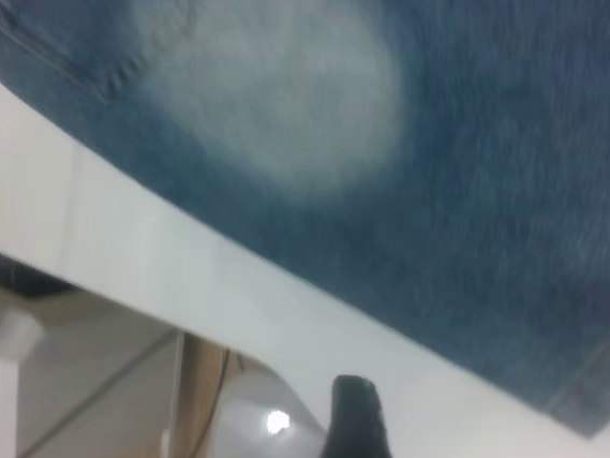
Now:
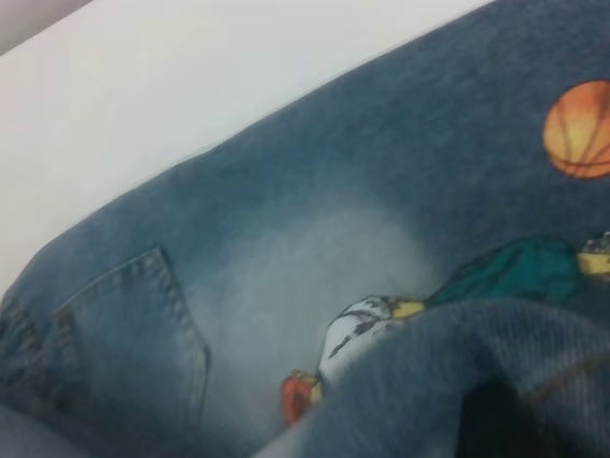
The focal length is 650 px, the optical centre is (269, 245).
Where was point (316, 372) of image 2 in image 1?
out of view
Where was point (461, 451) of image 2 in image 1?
on the gripper
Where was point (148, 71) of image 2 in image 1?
out of view
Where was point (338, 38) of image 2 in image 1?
out of view
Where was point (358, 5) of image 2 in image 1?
out of view
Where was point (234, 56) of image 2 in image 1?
out of view
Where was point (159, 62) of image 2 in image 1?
out of view
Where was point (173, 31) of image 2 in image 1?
out of view
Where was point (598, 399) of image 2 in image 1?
on the gripper
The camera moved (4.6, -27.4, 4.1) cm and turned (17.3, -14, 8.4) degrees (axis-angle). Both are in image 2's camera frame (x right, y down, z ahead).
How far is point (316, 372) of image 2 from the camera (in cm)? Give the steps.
In image 1: out of view, so can't triangulate
Estimated depth: about 26.0 cm
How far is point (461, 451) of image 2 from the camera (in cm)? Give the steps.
In image 1: it moves with the camera, so can't triangulate
Estimated depth: about 12.5 cm
